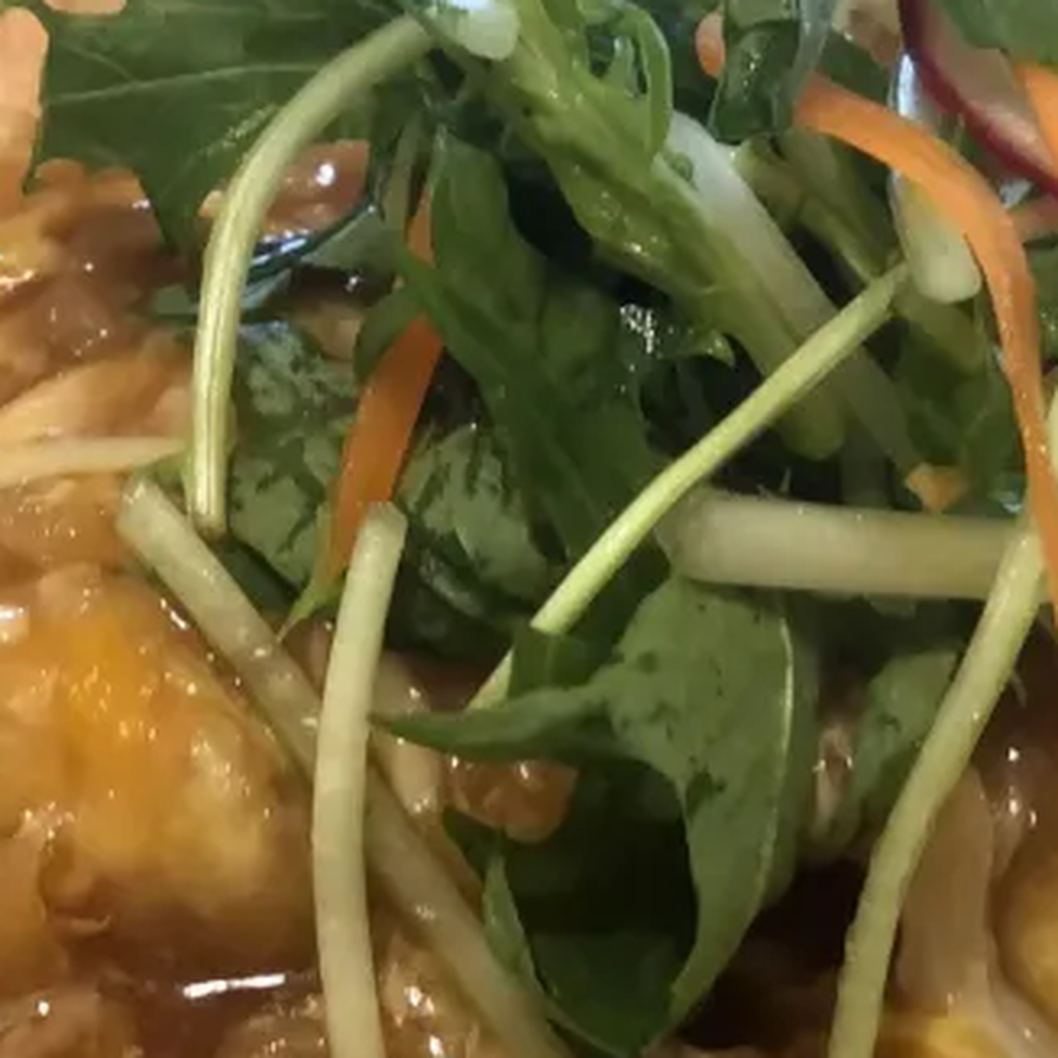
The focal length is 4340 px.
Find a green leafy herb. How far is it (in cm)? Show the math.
Position in the image: (648, 804)
Edge pixels: (574, 1030), (716, 590)
Apparent size = sqrt((716 - 574)^2 + (1030 - 590)^2) = 462 px
Actual size: about 2.1 cm
Distance from the camera = focal length * actual size / apparent size = 4340 * 2.1 / 462 = 19.7 cm
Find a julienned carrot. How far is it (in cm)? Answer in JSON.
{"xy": [1017, 341], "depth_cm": 19.6}
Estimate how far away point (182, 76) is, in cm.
22.0
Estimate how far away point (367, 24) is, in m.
0.218
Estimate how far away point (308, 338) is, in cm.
21.6
